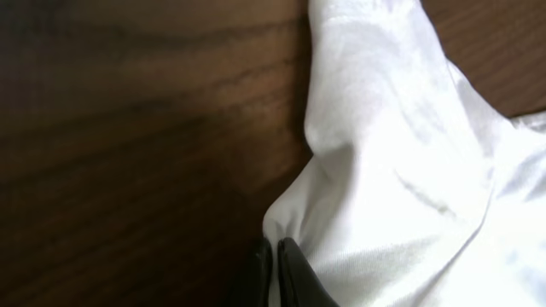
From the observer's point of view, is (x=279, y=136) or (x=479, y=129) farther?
(x=479, y=129)

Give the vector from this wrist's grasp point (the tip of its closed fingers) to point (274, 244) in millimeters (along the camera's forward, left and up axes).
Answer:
(3, -1, 2)

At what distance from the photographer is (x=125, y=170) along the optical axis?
9.2 cm

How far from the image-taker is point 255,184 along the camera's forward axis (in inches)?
4.00

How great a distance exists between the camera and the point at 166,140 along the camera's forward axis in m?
0.097

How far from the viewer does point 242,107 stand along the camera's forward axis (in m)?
0.105

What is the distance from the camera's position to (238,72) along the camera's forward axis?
10.6 centimetres

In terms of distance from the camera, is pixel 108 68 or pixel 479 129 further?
pixel 479 129

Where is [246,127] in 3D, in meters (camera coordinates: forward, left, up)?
(0.104, 0.011, 0.010)

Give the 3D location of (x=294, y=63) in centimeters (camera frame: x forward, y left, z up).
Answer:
(11.3, -0.8, 3.7)

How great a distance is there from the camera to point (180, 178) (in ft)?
0.314

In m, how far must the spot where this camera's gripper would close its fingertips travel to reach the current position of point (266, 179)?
0.025

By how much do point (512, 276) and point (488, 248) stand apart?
0.66 inches

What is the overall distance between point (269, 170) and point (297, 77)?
0.040m

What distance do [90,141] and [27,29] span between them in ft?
0.142

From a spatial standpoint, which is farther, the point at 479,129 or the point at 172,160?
the point at 479,129

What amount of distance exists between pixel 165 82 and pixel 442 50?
0.415ft

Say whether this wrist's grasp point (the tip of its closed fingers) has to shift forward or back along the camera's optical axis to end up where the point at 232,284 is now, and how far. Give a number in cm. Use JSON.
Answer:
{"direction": "back", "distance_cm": 3.3}

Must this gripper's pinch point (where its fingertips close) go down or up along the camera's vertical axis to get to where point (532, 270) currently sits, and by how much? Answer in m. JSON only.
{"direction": "down", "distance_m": 0.018}

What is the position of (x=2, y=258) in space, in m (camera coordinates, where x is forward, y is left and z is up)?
(0.081, 0.080, -0.031)

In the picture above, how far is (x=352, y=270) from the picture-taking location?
102 millimetres

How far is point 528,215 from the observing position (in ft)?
0.414

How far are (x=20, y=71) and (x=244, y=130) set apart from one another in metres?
0.075

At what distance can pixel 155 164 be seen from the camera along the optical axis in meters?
0.094

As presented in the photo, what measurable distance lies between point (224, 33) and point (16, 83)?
71 mm
